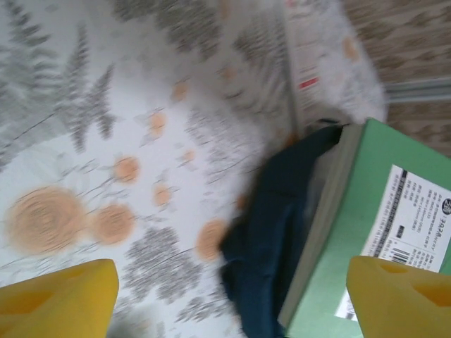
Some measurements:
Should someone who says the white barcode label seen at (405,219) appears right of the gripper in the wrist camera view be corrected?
no

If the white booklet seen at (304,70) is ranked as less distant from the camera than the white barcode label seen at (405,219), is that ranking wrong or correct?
wrong

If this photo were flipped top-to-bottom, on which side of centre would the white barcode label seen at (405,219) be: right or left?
right

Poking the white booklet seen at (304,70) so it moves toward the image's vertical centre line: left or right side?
right

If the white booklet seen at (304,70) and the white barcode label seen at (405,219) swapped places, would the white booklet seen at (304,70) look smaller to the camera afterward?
no

